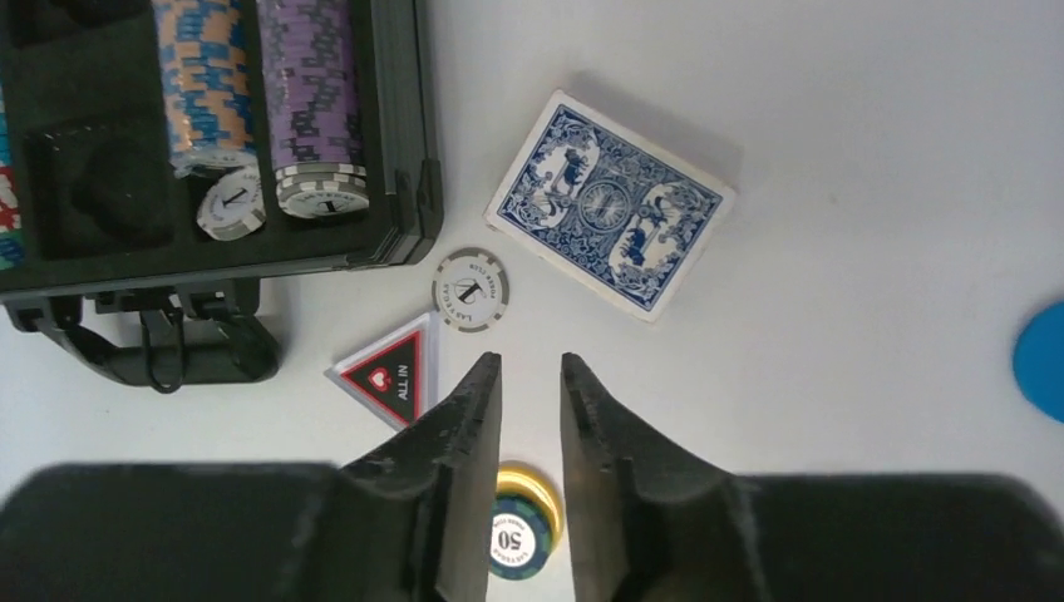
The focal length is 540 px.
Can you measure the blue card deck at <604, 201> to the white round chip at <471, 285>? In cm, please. 8.0 cm
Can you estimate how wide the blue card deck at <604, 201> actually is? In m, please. 0.088 m
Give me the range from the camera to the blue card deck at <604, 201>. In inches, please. 9.0 in
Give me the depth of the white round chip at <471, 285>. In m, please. 0.267 m
